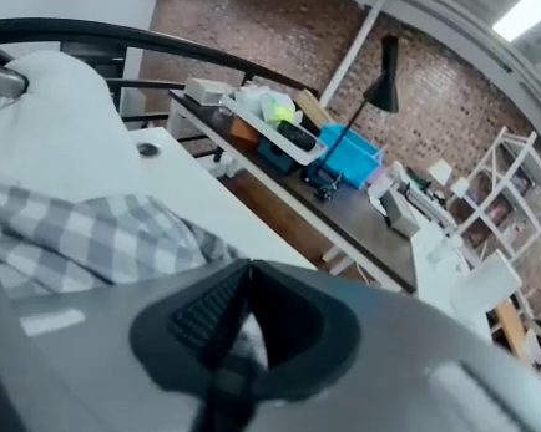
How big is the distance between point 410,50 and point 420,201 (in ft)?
6.029

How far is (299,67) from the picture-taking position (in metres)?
2.179

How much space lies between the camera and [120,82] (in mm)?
504

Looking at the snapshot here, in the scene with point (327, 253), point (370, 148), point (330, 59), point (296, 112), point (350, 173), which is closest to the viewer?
point (296, 112)

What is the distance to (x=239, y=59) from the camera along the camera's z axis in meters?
0.875

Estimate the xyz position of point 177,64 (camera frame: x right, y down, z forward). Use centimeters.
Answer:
(-218.8, -351.3, 315.7)

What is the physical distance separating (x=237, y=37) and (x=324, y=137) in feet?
10.566

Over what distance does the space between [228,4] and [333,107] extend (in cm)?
287.6

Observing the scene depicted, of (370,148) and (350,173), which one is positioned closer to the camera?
(350,173)

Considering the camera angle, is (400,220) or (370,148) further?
(370,148)

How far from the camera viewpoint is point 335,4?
1491 mm

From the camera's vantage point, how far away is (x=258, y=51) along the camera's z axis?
2.298 meters

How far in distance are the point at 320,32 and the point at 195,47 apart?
92.66 inches

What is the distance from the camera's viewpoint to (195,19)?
2.415 m

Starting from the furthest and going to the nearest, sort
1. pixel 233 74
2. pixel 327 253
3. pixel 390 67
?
pixel 233 74, pixel 327 253, pixel 390 67

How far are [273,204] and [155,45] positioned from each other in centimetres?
148.5

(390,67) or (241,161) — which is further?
(241,161)

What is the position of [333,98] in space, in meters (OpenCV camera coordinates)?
(0.906, -1.548, 2.193)

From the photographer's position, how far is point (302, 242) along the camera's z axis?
1610 millimetres

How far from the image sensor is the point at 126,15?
2.254 m

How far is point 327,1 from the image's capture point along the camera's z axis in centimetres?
151.0

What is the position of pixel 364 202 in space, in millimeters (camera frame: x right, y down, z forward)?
(385, -44, 742)

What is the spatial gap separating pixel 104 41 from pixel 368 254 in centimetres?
113.4
